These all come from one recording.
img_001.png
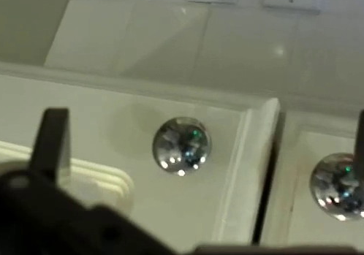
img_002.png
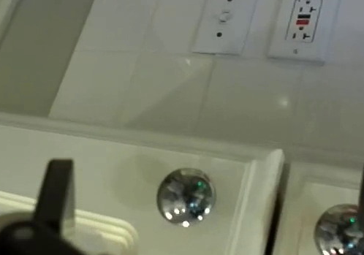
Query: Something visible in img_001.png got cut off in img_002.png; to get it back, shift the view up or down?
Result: down
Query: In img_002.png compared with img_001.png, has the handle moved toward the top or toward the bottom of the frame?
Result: toward the bottom
